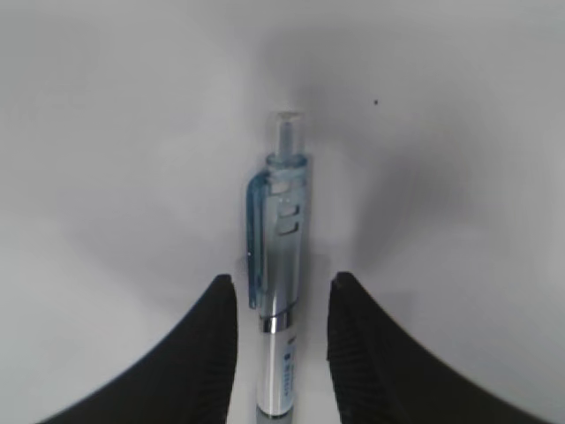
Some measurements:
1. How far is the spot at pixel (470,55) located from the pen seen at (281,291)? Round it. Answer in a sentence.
In the real scene, the spot at pixel (470,55) and the pen seen at (281,291) are separated by 8 centimeters, point to point.
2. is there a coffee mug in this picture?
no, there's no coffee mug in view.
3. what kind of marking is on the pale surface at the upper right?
a tiny dark speck
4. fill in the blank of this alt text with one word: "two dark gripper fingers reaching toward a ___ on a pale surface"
pen
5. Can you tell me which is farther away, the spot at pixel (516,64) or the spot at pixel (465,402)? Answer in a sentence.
For the spot at pixel (516,64) versus the spot at pixel (465,402), the deeper object is the spot at pixel (516,64).
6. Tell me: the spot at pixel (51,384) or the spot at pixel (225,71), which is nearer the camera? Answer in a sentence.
Of the two, the spot at pixel (51,384) and the spot at pixel (225,71), the one nearest the camera is the spot at pixel (225,71).
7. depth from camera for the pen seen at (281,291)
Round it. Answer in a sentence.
The pen seen at (281,291) lies at roughly 12 centimeters from the camera.
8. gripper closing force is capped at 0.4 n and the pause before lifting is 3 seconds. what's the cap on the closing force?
0.4 n
